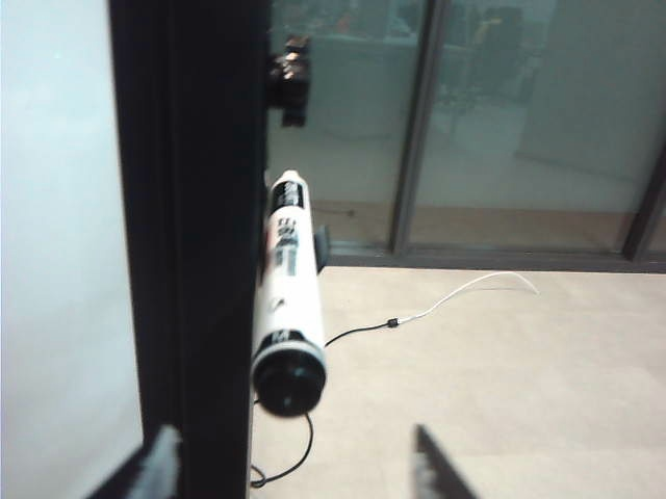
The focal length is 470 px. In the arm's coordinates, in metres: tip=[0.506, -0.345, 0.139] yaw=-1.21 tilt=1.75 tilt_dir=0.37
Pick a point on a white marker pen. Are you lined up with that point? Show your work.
White marker pen: at (289, 301)
Spot straight below the gripper: (294, 432)
Gap right in the image ≈ -0.005 m
Gap up in the image ≈ 0.021 m
Image right, in the arm's axes = (cos(yaw), sin(yaw)) = (cos(-1.21), sin(-1.21)) = (0.353, -0.936)
Image up, in the arm's axes = (-sin(yaw), cos(yaw)) = (0.936, 0.353)
Move = gap right × image right + gap up × image up = -0.005 × (0.353, -0.936) + 0.021 × (0.936, 0.353) = (0.018, 0.012) m
Goal = tip + move = (0.506, -0.345) + (0.018, 0.012) = (0.524, -0.333) m
Distance to move = √(0.018² + 0.012²) = 0.022 m
Lined up (within 0.02 m)? 0.022 ≥ 0.02, so no
